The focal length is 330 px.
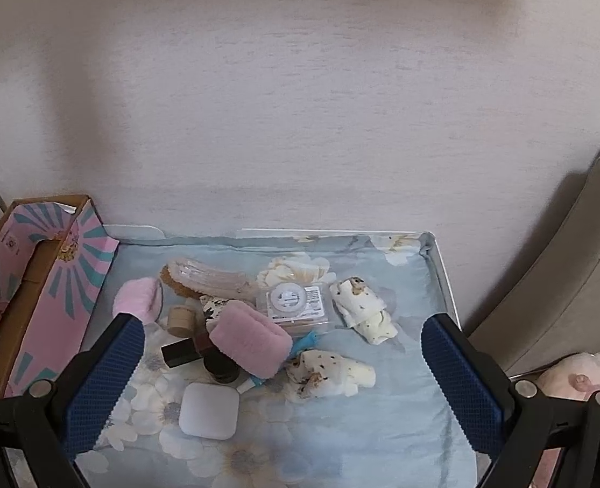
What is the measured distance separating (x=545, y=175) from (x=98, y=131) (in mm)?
555

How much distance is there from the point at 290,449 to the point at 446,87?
1.235ft

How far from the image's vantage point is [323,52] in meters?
0.255

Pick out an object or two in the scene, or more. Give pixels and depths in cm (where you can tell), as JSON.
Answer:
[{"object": "floral-clothed table", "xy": [334, 448], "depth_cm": 28.0}, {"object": "clear packet", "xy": [294, 302]}, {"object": "pale textured wall", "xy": [281, 98], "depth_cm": 29.2}]

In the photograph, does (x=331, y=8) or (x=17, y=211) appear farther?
(x=17, y=211)

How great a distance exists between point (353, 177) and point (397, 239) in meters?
0.116

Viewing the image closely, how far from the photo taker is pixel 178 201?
1.300 ft

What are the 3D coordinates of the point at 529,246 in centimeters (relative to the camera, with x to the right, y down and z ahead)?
(35.1, 1.1, 41.8)

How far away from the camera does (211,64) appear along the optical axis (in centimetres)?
26.8

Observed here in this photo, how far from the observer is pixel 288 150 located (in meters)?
0.337

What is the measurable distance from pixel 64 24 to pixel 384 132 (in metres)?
0.366

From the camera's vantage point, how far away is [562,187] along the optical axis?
0.335 metres

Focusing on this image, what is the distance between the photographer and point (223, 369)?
0.308 m

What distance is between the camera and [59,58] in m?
0.254

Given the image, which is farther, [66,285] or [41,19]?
[66,285]

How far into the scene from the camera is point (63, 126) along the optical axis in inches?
12.64

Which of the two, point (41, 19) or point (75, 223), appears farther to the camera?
point (75, 223)

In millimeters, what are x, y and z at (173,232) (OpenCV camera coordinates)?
(-174, -15, 436)
